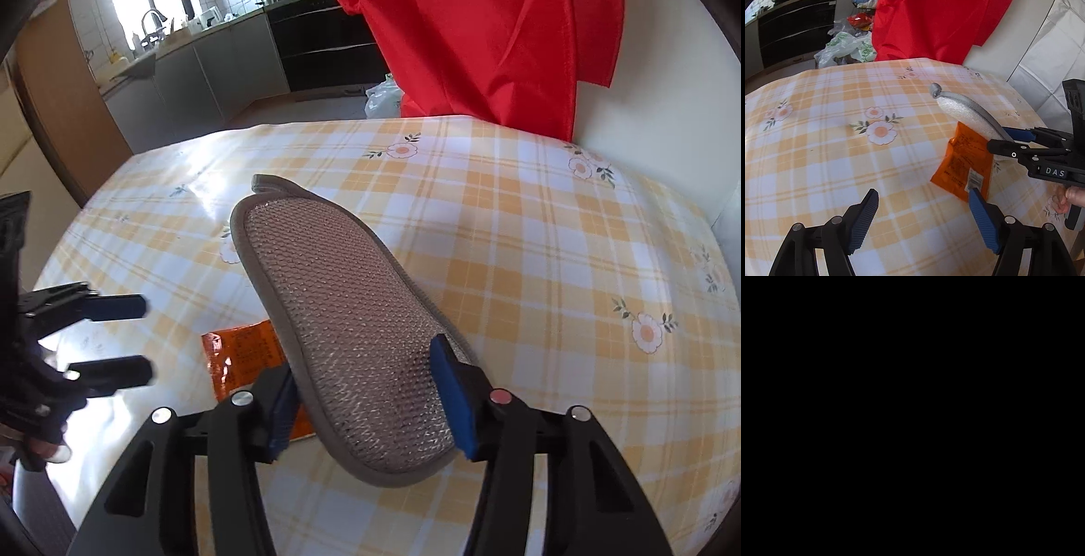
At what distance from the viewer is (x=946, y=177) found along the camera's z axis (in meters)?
0.158

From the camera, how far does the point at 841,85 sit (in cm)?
23.7

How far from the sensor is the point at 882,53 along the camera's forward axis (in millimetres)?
378

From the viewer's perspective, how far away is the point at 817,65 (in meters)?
0.775

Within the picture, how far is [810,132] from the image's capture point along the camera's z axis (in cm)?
16.7

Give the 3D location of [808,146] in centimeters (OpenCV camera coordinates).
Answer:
(-13.4, 0.7, 15.5)

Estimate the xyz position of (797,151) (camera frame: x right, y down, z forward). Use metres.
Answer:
(-0.147, 0.013, 0.146)

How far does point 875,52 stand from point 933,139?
0.731 meters

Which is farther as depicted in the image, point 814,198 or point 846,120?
point 846,120

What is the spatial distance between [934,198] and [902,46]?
34.5cm

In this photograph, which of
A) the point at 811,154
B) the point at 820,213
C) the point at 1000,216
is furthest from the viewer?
the point at 811,154

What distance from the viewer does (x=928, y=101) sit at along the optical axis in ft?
0.846

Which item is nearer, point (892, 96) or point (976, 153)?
point (976, 153)

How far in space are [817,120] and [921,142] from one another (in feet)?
0.497

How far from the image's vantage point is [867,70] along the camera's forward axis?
0.927 ft

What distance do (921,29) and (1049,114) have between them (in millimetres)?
640

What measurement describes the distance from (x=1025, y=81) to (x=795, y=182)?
782 mm

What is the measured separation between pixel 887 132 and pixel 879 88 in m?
0.102

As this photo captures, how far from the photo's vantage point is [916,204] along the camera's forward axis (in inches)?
5.76

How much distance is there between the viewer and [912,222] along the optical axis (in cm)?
13.3

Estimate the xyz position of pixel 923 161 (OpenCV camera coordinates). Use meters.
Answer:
(0.010, 0.029, 0.181)

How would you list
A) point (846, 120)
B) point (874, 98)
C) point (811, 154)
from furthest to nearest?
point (874, 98), point (846, 120), point (811, 154)

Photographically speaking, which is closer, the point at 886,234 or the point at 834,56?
the point at 886,234
